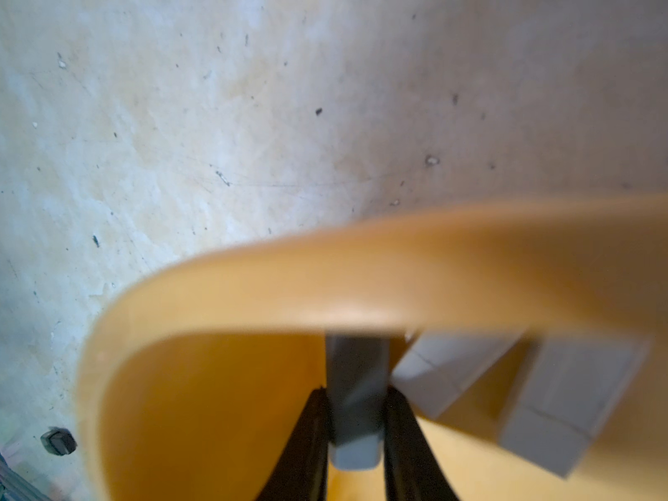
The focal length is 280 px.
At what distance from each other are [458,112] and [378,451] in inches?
3.60

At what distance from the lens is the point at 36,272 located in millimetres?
205

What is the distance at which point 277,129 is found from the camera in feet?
0.301

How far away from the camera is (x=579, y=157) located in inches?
2.39

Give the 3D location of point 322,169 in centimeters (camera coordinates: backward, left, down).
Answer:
(-8.9, 0.3, -2.4)

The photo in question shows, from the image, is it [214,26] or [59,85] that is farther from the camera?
[59,85]

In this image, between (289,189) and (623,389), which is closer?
(623,389)

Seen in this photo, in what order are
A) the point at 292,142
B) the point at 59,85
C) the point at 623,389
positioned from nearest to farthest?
the point at 623,389
the point at 292,142
the point at 59,85

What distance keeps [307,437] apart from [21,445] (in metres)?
0.515

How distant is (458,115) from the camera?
6.9cm

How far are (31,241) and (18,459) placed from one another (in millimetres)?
396

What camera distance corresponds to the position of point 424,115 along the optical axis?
0.237 ft

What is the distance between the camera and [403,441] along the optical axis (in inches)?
2.73

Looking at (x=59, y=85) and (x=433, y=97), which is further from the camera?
(x=59, y=85)

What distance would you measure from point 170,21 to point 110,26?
0.033 metres

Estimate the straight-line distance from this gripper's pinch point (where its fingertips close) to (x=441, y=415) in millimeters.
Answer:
31

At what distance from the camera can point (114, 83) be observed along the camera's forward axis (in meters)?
0.119

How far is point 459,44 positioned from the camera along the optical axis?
0.212 ft

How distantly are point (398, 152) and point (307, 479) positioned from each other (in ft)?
0.251

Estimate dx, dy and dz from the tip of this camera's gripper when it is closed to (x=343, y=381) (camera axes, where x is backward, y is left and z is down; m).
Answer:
(0.016, 0.002, -0.014)

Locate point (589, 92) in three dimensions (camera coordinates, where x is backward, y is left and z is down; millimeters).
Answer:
(-57, -55, -32)

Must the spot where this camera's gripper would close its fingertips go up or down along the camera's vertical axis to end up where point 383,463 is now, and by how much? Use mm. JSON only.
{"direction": "down", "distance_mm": 20}

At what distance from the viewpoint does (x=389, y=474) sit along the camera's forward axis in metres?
0.078

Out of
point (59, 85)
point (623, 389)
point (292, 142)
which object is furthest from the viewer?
point (59, 85)

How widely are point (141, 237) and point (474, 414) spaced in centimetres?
15.8

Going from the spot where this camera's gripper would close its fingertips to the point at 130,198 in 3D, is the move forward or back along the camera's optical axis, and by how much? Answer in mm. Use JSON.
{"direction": "forward", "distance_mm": 40}

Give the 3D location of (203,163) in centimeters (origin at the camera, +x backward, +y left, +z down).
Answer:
(-11.0, 5.0, -3.1)
